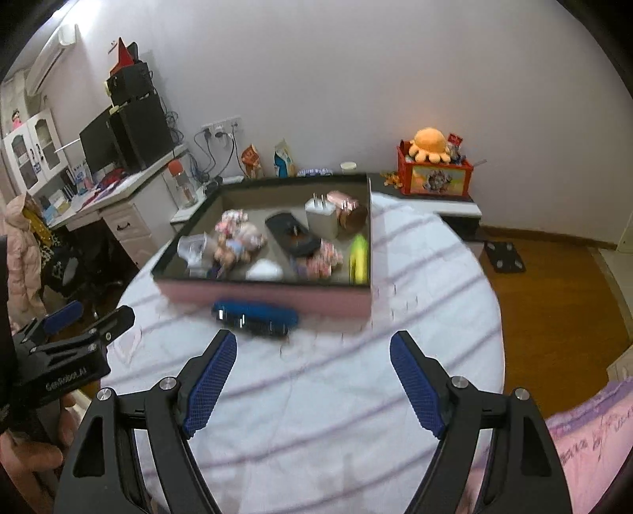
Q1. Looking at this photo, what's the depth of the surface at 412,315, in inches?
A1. ~9.6in

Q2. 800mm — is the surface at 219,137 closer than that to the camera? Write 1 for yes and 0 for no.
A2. 0

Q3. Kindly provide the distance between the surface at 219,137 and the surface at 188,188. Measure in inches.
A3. ~12.5in

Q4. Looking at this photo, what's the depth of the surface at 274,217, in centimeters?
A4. ~38.1cm

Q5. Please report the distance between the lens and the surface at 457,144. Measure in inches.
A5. ~35.1in

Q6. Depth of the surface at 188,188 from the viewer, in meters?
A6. ~1.071m

